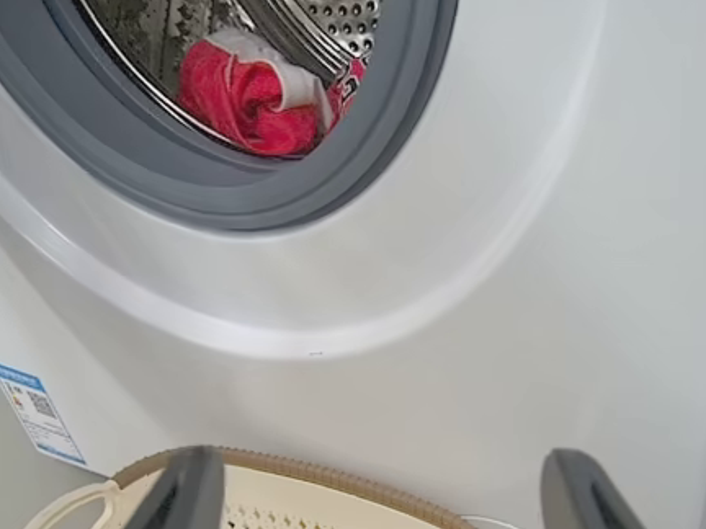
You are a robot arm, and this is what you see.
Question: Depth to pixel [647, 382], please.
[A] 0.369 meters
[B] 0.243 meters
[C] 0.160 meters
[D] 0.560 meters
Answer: A

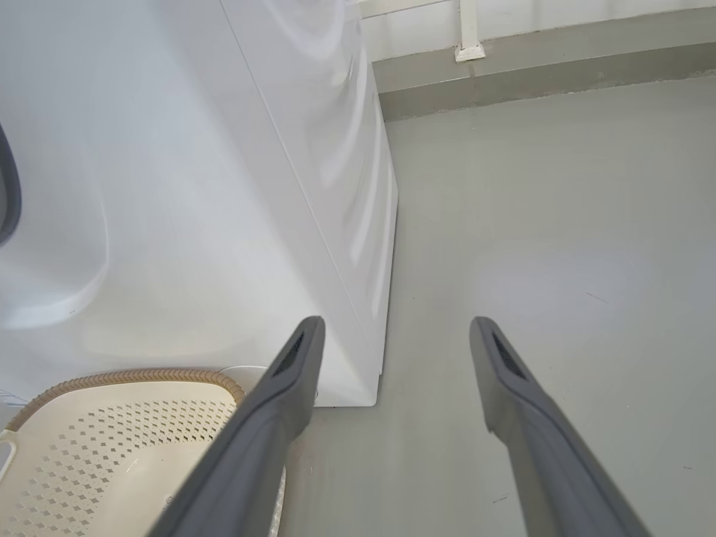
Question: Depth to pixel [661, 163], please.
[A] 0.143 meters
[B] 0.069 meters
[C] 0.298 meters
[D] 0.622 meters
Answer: D

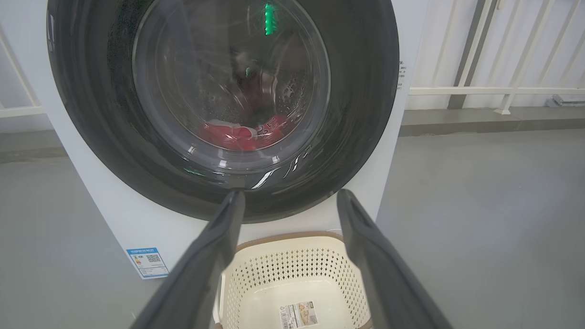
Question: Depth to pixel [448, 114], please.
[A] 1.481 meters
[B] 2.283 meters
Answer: A

